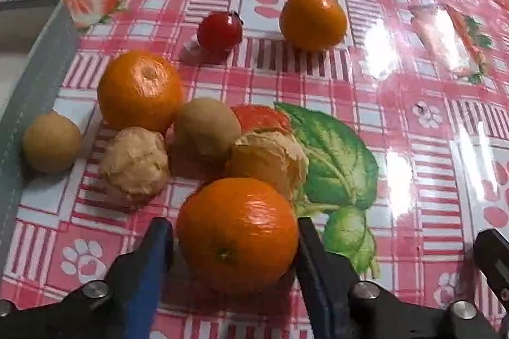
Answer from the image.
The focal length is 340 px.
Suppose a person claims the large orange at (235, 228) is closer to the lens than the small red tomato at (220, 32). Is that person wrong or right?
right
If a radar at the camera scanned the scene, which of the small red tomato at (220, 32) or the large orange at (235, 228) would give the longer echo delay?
the small red tomato
